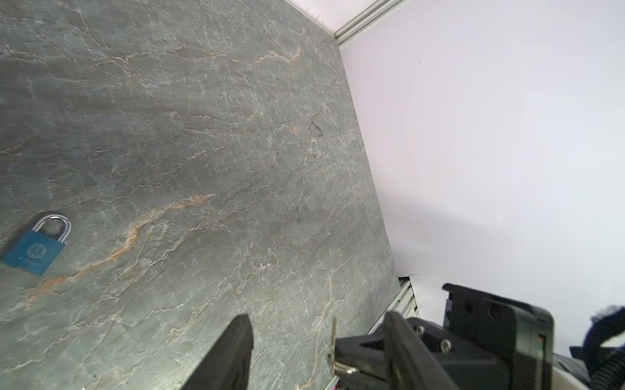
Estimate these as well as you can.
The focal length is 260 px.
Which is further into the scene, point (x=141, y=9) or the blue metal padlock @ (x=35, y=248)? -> point (x=141, y=9)
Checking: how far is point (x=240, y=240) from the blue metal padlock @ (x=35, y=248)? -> 19.0 centimetres
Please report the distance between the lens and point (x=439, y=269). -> 70.6 centimetres
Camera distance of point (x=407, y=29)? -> 68.7 centimetres
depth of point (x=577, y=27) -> 51.2 centimetres
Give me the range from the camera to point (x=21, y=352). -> 18.8 centimetres
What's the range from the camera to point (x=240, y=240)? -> 34.6 centimetres
